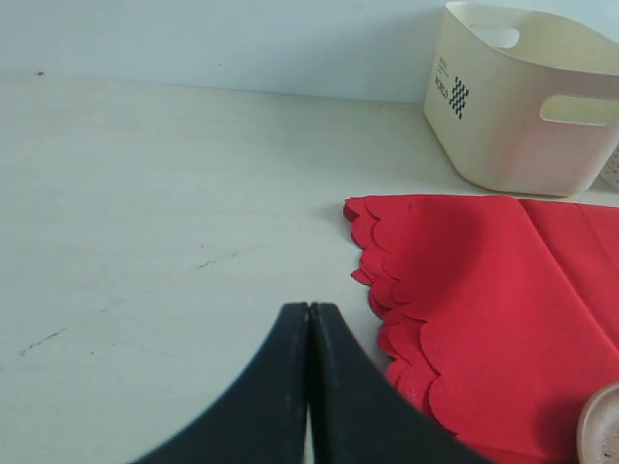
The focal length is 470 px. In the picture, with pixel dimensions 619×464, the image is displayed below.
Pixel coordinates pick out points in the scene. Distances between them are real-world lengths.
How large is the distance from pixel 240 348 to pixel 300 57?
1.424 ft

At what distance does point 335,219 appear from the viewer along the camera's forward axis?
0.44 m

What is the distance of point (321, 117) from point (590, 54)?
12.58 inches

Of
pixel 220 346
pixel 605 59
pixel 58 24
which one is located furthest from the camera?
pixel 58 24

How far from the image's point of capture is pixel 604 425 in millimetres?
282

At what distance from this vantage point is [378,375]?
0.08 metres

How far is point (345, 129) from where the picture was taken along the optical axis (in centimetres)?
59.5

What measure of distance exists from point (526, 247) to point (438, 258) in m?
0.08

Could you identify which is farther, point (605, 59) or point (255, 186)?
point (605, 59)

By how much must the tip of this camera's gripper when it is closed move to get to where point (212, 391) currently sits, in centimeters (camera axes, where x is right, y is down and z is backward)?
(-5.8, 7.6, -16.6)

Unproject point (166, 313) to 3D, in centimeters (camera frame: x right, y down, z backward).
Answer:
(-9.7, 7.1, -32.9)

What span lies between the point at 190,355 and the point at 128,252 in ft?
0.37

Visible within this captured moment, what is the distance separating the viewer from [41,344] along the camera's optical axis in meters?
0.30

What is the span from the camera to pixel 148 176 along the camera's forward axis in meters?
0.46

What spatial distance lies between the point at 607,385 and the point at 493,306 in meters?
0.08

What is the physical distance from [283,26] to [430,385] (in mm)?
473

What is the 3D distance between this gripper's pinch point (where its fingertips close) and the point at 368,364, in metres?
0.03

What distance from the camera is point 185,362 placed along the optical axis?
29.9 centimetres

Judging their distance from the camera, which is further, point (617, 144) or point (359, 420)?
point (617, 144)

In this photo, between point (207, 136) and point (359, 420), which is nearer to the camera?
point (359, 420)

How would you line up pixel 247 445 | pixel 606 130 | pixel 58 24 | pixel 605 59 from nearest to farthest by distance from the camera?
pixel 247 445 < pixel 606 130 < pixel 605 59 < pixel 58 24

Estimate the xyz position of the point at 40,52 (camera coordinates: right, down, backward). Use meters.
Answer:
(-0.336, -0.199, -0.605)

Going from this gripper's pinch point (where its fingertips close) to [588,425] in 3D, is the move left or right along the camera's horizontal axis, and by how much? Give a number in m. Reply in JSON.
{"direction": "right", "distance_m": 0.159}

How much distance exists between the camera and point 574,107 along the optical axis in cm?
43.2

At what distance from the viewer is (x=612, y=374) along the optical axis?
1.044ft

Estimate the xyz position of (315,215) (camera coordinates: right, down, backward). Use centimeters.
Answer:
(0.8, 0.4, -43.9)

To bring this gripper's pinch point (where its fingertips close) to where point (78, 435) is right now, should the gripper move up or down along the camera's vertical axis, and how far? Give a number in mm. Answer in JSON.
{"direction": "down", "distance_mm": 88}
